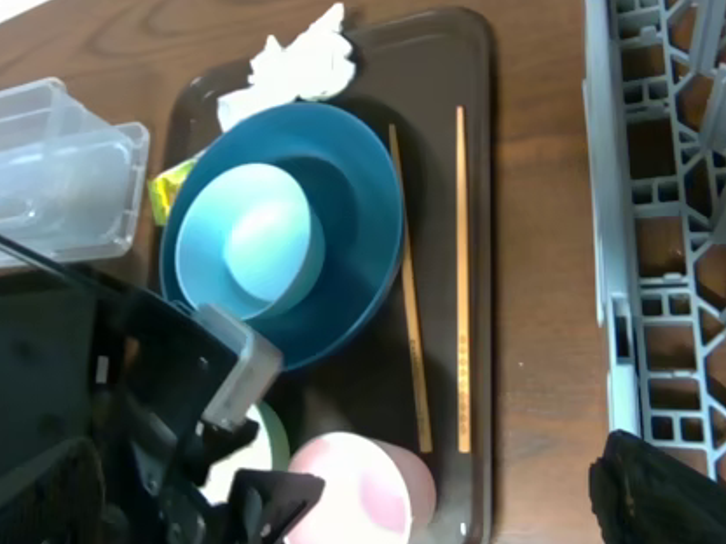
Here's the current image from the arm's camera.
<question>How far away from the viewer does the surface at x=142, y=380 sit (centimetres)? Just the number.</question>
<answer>21.8</answer>
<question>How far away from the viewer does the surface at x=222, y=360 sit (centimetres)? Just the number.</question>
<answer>21.9</answer>
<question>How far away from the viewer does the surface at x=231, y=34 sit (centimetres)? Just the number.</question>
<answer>54.3</answer>
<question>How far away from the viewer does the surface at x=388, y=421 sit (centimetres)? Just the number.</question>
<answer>37.9</answer>
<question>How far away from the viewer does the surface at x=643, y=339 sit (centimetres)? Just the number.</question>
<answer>32.3</answer>
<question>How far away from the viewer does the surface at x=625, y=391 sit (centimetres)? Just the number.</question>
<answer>24.8</answer>
